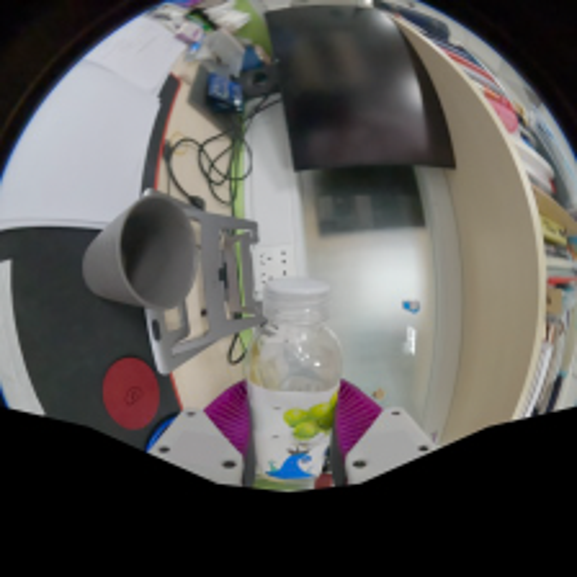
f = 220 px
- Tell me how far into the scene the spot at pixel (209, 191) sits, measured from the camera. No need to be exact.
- Roughly 0.38 metres.
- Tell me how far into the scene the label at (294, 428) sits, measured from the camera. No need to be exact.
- Roughly 0.10 metres.
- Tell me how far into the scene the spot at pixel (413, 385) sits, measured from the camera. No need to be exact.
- Roughly 0.41 metres.
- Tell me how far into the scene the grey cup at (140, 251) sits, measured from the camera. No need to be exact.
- Roughly 0.19 metres.
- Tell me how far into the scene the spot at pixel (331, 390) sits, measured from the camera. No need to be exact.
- Roughly 0.10 metres.
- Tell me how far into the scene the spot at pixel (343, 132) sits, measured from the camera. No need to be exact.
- Roughly 0.33 metres.
